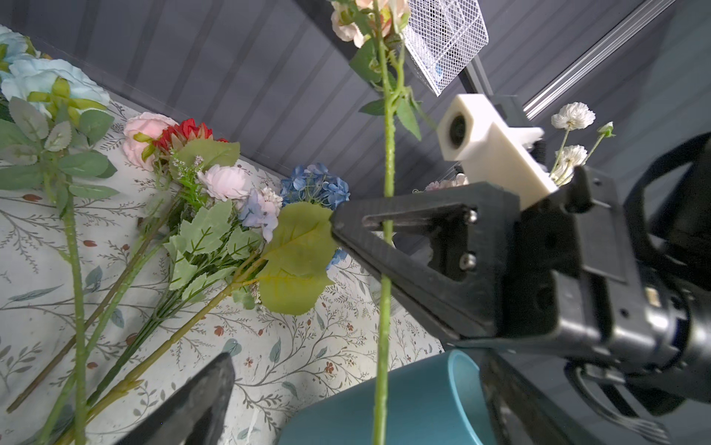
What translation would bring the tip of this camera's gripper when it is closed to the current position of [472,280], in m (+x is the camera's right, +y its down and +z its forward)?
(0.050, -0.028, 0.011)

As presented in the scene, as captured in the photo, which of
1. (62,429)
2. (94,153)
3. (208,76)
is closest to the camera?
(62,429)

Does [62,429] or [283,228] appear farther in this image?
[283,228]

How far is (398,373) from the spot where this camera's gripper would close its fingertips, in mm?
139

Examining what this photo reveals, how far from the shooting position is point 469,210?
12.1 centimetres

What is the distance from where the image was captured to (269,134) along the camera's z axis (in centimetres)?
54.3

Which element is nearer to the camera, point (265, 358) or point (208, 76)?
point (265, 358)

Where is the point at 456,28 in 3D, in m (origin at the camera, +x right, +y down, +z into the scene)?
(0.159, -0.286, 0.393)

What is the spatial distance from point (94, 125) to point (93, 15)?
17.2 centimetres

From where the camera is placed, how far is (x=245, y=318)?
0.32 m

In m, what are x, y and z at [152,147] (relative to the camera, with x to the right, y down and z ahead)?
(-0.274, -0.095, 0.335)

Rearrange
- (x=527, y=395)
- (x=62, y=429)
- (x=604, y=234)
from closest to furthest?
(x=527, y=395) < (x=604, y=234) < (x=62, y=429)

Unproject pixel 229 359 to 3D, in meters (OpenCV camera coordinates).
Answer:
(-0.047, 0.047, 0.092)

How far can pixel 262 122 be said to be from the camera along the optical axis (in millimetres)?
519

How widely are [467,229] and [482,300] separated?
0.03 m

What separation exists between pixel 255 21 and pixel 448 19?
0.31m

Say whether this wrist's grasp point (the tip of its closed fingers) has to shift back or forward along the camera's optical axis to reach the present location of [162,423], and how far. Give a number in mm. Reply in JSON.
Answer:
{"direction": "back", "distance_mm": 31}

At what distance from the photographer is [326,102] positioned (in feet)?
1.74

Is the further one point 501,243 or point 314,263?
point 314,263

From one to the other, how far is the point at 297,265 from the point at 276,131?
0.32 meters

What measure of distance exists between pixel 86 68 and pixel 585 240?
0.61m

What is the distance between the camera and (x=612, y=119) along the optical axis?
1.963ft

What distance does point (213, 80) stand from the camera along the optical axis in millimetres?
438

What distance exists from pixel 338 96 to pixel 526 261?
1.673 ft

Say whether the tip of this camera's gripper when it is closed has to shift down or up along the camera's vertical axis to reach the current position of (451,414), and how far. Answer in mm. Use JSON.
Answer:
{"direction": "down", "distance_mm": 65}

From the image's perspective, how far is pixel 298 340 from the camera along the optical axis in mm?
363

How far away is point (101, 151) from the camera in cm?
31.8
